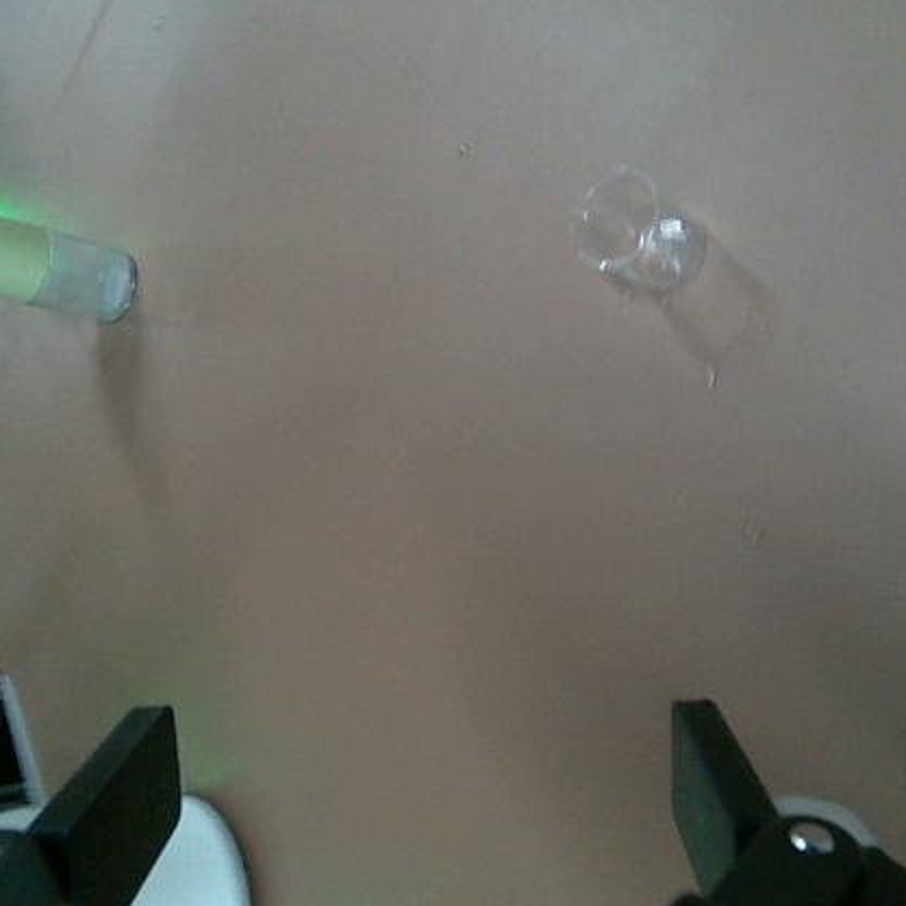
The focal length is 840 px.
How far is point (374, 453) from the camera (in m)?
0.579
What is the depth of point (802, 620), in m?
0.390
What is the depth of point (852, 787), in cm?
36.8
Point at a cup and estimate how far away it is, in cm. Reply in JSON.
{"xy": [639, 242], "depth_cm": 47.2}
